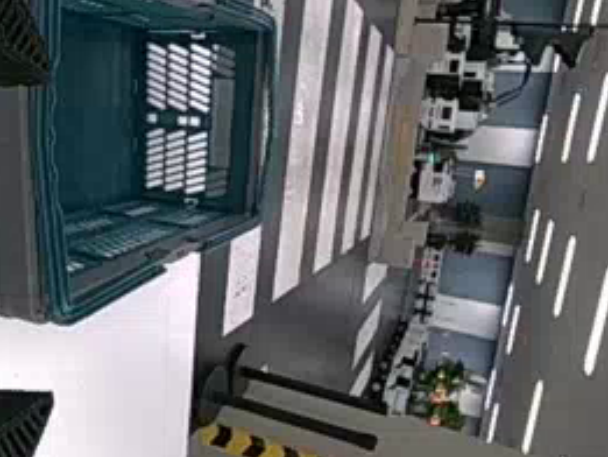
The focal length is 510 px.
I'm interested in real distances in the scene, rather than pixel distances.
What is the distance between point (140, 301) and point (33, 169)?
39.9 cm

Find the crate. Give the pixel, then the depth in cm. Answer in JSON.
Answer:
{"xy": [12, 194], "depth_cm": 23.6}

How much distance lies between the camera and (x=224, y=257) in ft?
8.454

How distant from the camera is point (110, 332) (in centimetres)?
55.8

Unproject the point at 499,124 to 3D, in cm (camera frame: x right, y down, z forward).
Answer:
(501.2, -269.2, 1379.8)

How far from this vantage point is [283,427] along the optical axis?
8.872ft

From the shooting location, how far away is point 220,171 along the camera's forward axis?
528mm

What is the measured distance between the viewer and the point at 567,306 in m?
7.541

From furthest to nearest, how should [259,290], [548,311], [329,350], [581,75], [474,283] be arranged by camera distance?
[474,283] → [581,75] → [548,311] → [329,350] → [259,290]

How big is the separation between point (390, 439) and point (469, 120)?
7645 mm

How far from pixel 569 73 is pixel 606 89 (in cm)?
375.8

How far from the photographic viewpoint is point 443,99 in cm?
877.4

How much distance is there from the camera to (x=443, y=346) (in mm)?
14310

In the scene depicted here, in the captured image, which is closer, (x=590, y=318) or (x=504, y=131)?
(x=590, y=318)

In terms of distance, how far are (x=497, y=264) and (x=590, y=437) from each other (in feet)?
28.788

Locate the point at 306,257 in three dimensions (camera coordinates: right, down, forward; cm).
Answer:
(0.6, 23.0, 401.5)

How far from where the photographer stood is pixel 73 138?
0.456 metres

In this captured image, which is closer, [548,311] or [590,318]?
[590,318]
